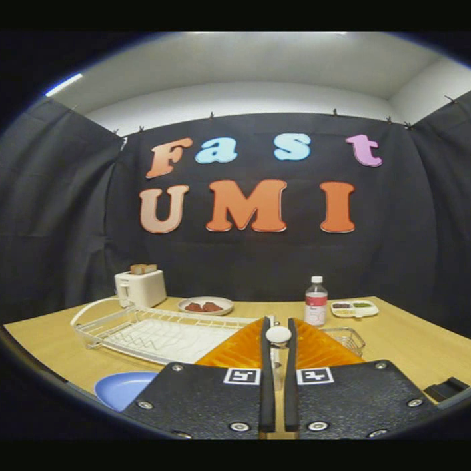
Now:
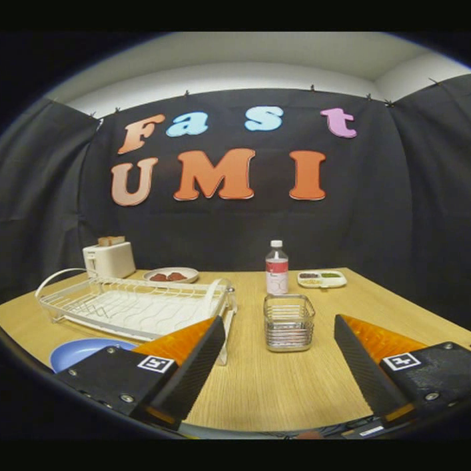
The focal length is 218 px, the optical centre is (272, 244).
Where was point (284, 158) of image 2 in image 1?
[315, 189]
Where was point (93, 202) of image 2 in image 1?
[120, 225]
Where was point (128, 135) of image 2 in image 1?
[155, 158]
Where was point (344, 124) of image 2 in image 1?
[369, 151]
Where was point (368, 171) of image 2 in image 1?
[394, 200]
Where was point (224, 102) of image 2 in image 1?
[251, 128]
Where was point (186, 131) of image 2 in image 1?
[216, 158]
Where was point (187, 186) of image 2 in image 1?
[219, 217]
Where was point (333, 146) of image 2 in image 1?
[360, 175]
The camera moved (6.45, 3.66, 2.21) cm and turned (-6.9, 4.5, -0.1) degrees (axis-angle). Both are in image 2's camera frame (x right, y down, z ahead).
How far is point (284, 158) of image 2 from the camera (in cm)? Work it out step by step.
In image 1: (315, 189)
Lens distortion: too large to triangulate
Depth ≈ 86.4 cm
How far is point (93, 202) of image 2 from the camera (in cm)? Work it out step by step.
In image 1: (120, 225)
Lens distortion: too large to triangulate
Depth ≈ 83.7 cm
